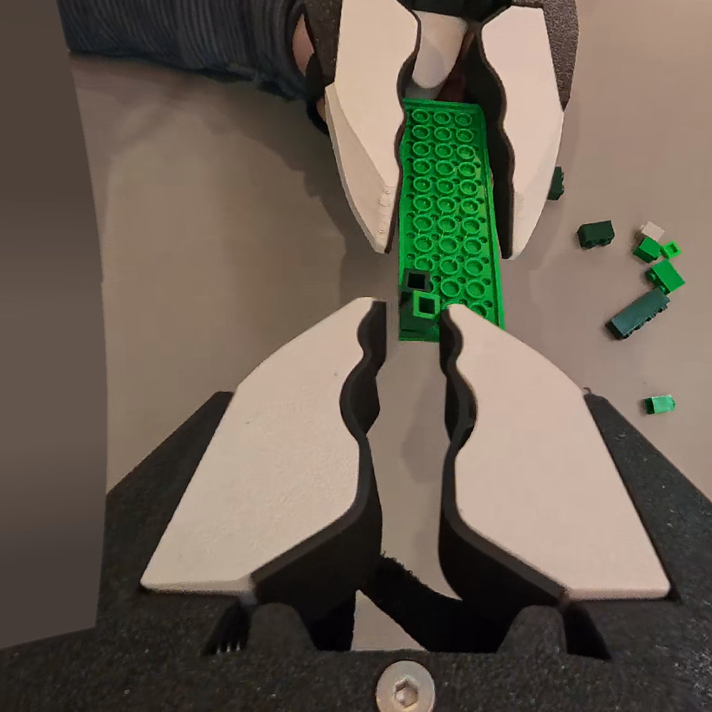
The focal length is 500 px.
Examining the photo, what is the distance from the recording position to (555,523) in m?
0.068

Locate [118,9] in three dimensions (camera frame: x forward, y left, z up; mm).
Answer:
(271, 120, 178)

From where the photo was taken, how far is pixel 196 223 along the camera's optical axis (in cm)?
28.4

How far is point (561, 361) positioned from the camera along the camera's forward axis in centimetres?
24.7

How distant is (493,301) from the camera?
153 millimetres

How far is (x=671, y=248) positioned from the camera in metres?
0.251

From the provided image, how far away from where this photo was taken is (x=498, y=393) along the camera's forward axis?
0.092 meters

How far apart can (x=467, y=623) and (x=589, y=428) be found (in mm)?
177

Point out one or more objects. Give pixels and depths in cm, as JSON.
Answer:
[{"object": "plate", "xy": [450, 188], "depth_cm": 16.9}]

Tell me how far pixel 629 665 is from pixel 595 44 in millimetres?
340

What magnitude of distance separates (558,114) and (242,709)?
18.6cm

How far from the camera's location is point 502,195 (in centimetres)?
16.8

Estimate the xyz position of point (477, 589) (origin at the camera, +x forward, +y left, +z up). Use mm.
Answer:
(71, -18, -33)

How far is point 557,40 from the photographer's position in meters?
0.174

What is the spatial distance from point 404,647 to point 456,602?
30mm
